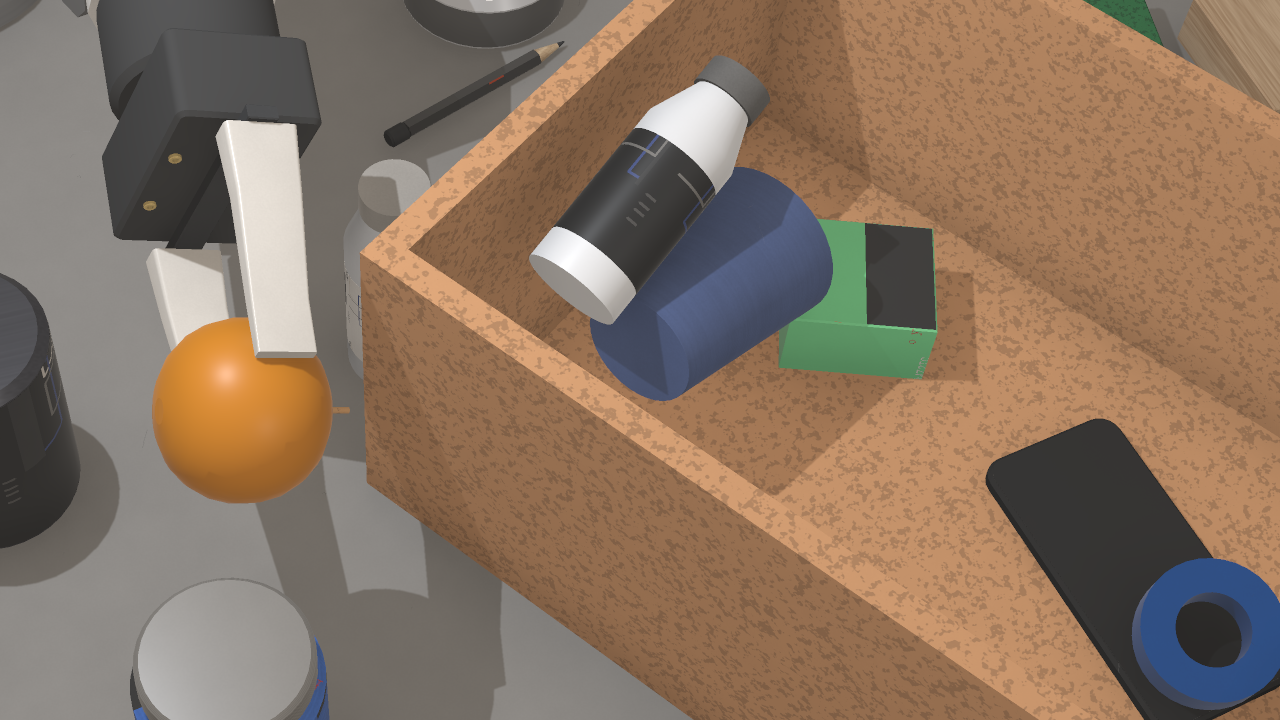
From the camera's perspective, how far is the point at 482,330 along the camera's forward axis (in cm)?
83.3

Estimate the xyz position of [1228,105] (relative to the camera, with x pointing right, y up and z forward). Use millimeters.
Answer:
(244, 105, 928)

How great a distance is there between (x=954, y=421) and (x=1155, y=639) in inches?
5.74

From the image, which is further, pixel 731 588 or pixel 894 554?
pixel 894 554

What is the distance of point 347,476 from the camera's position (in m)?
0.989

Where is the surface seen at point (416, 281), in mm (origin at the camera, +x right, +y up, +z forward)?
(-84, 30, 843)

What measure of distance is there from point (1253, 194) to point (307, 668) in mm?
445

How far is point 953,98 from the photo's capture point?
40.40 inches

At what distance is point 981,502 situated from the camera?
3.301 ft

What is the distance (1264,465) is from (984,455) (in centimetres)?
13.1

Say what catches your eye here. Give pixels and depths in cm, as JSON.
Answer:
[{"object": "box", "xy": [870, 305], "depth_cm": 101.3}]

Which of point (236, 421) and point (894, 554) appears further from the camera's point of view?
point (894, 554)

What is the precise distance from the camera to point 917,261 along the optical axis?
3.376ft

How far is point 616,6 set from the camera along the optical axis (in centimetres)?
116.0

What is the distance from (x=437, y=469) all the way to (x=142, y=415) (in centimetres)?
15.3

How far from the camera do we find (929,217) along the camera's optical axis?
1094 millimetres

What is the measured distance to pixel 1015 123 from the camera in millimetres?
1011

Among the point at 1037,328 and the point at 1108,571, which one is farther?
the point at 1037,328
